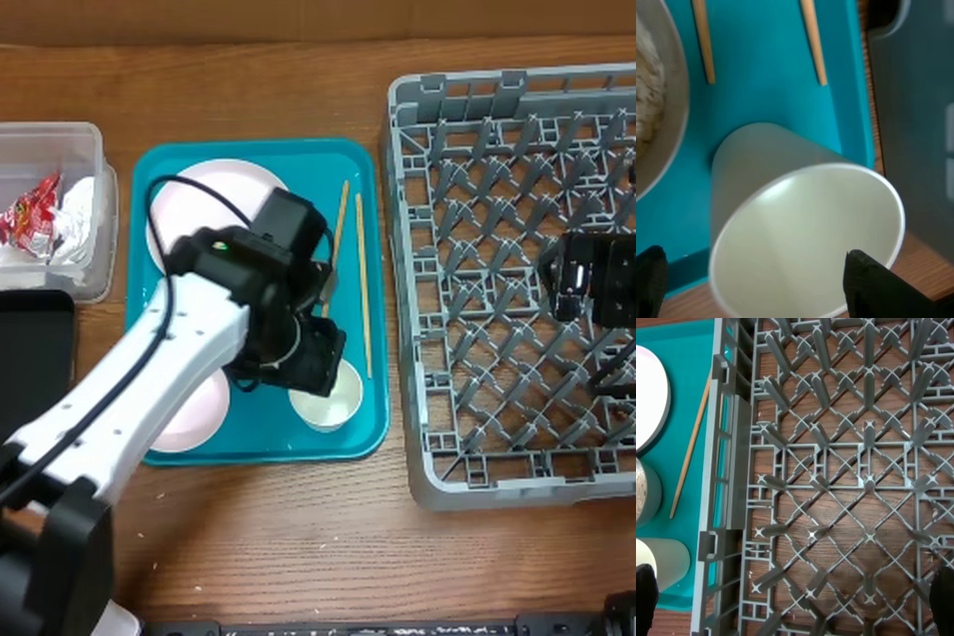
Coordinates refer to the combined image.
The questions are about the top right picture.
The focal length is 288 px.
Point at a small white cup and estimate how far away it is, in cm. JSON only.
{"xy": [800, 230], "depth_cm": 15.7}
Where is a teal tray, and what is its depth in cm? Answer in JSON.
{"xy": [765, 53], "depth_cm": 15.6}
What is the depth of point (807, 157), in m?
0.10
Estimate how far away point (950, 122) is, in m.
0.14
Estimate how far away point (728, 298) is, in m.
0.11
